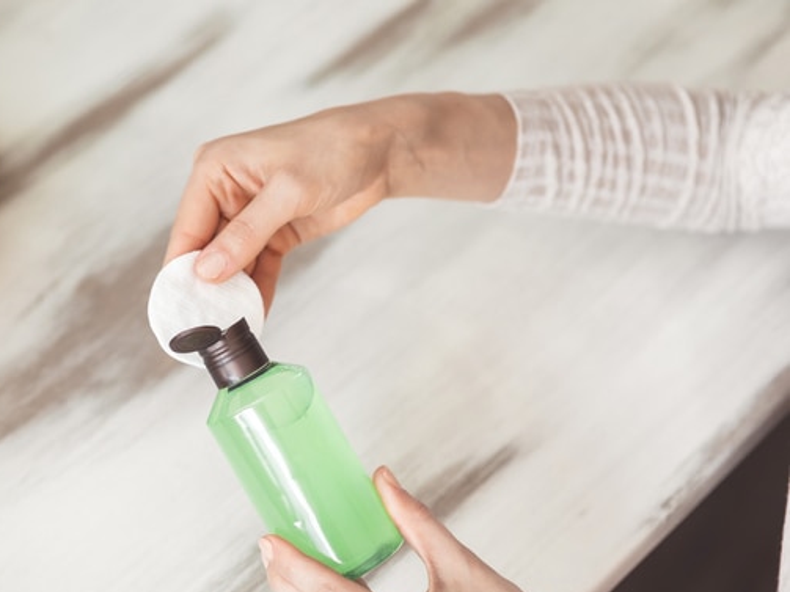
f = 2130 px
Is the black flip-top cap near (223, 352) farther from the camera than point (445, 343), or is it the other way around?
Point (445, 343), by depth.
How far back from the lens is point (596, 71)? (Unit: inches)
Approximately 52.8 in.
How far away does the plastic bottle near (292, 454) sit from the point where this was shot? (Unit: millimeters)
Its depth is about 1065 mm.
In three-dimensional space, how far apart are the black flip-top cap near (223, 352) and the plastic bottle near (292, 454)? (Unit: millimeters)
They're about 67 mm apart.
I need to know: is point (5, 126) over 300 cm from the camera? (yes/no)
No
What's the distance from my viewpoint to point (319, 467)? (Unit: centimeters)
107.0 cm, roughly.
